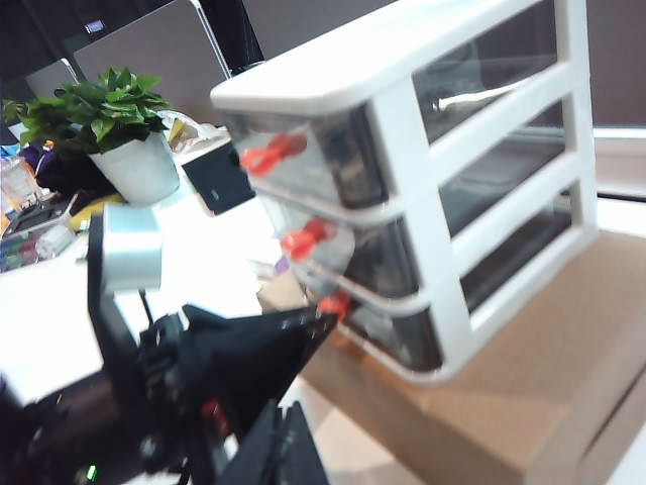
the brown cardboard box at [546, 408] sideways distance from gripper = Right by 0.105 m.
the brown cardboard box at [546, 408] forward offset from the jaw tips along the gripper's pointing direction = 0.077 m.
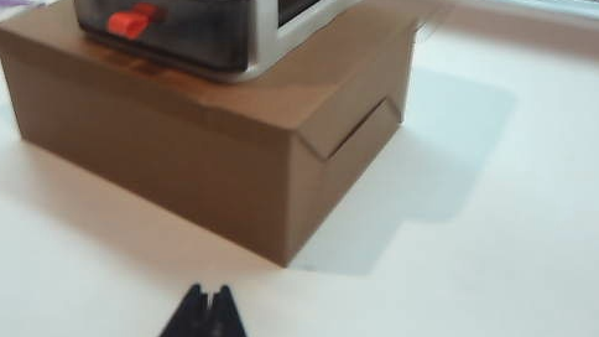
the brown cardboard box at [255, 159] sideways distance from gripper = Right by 0.001 m.
the drawer at [198, 30] forward offset from the jaw tips along the gripper's pointing direction = 0.206 m.
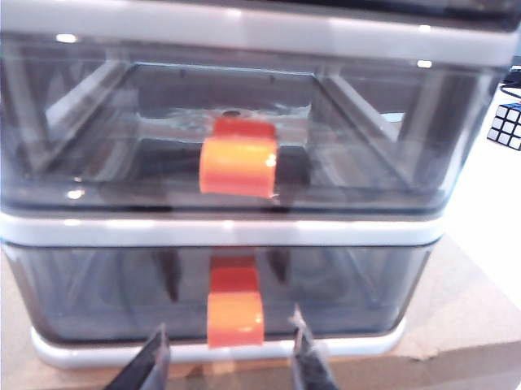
the brown cardboard box at [460, 344] sideways distance from gripper = Right by 0.083 m.
the brown cardboard box at [460, 344] forward offset from the jaw tips along the gripper's pointing direction = 0.033 m.
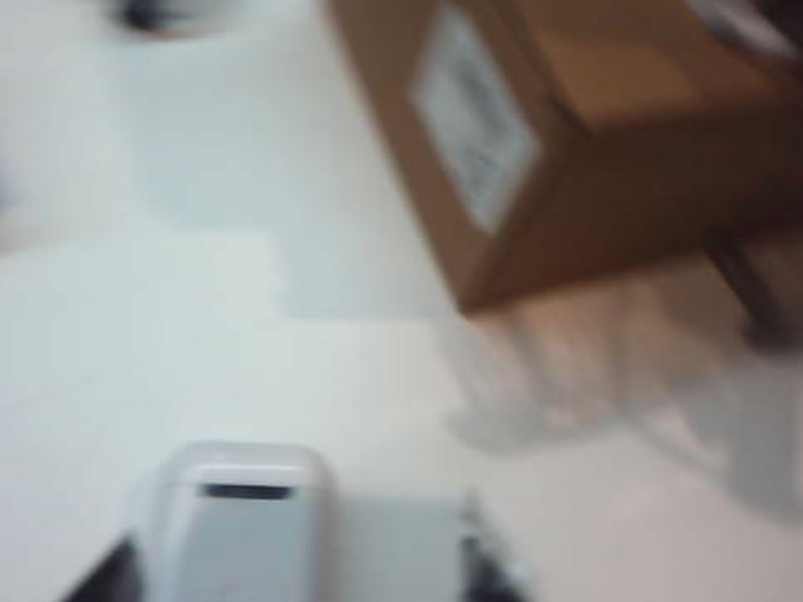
the brown cardboard box at [576, 132] sideways distance from gripper = Right by 0.057 m.
the brown cardboard box at [576, 132] forward offset from the jaw tips along the gripper's pointing direction = 0.111 m.
